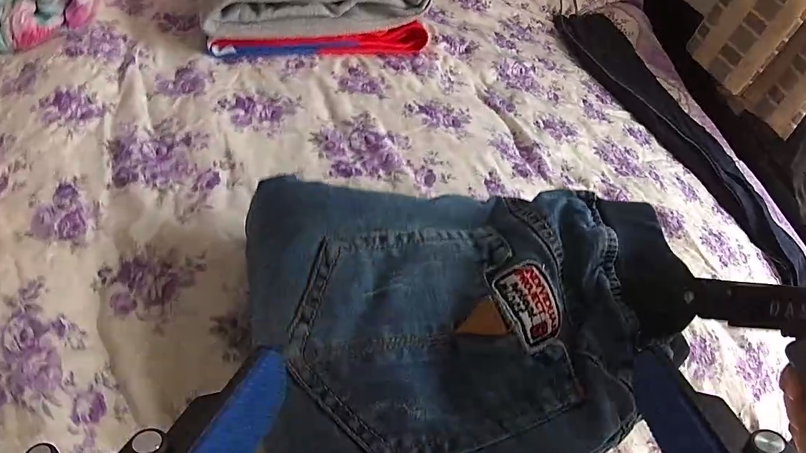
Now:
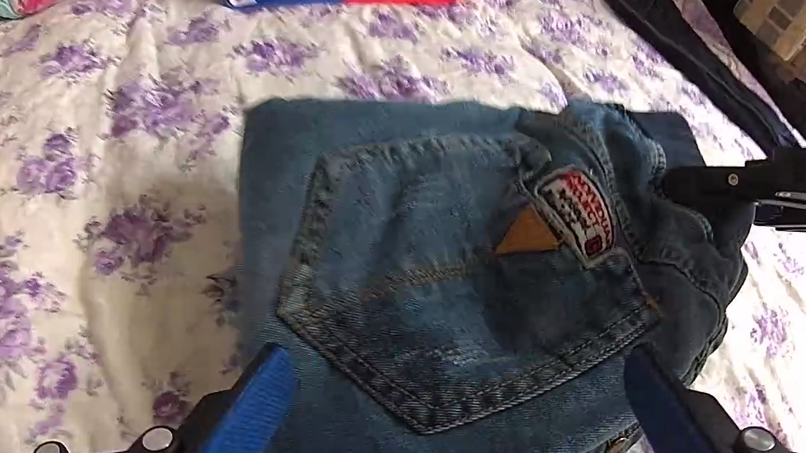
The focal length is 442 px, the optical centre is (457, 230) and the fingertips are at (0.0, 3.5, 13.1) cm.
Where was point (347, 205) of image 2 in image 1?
[342, 280]
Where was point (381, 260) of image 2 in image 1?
[366, 326]
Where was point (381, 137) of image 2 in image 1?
[373, 226]
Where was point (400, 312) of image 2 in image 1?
[377, 369]
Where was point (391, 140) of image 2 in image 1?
[381, 230]
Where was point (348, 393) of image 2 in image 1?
[329, 429]
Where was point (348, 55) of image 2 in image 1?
[322, 111]
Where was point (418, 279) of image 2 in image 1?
[393, 345]
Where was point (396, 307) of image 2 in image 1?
[374, 365]
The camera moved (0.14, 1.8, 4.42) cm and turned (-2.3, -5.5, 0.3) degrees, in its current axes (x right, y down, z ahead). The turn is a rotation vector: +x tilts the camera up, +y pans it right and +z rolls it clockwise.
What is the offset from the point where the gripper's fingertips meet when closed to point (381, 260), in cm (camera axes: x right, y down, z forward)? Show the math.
Match in image 1: (366, 326)
Lens distortion: too large to triangulate
Depth by eye ≈ 15.5 cm
Right of the camera = (x - centre x) * depth / focal length = (381 - 457) * 15.5 / 442 = -2.7 cm
Down from the camera = (y - centre y) * depth / focal length = (260 - 230) * 15.5 / 442 = 1.1 cm
Offset = (right, down, depth) - fingertips = (-2.7, 1.1, 15.5) - (0.0, 3.5, 13.1) = (-2.7, -2.4, 2.4) cm
Between the fingers? no
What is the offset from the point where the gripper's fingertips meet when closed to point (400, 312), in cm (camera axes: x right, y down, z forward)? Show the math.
Match in image 1: (377, 369)
Lens distortion: too large to triangulate
Depth by eye ≈ 14.7 cm
Right of the camera = (x - centre x) * depth / focal length = (400 - 457) * 14.7 / 442 = -1.9 cm
Down from the camera = (y - centre y) * depth / focal length = (312 - 230) * 14.7 / 442 = 2.7 cm
Offset = (right, down, depth) - fingertips = (-1.9, 2.7, 14.7) - (0.0, 3.5, 13.1) = (-1.9, -0.8, 1.6) cm
Between the fingers? no
